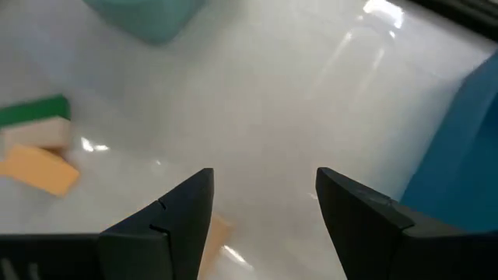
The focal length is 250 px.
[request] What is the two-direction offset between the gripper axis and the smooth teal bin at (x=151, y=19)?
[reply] It's 10 cm left and 8 cm up.
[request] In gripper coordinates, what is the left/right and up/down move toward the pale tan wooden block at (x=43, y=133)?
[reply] Go 21 cm left and 3 cm down.
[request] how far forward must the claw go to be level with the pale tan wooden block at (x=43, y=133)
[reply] 14 cm in the pointing direction.
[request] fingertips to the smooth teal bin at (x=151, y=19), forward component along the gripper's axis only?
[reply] Around 17 cm forward.
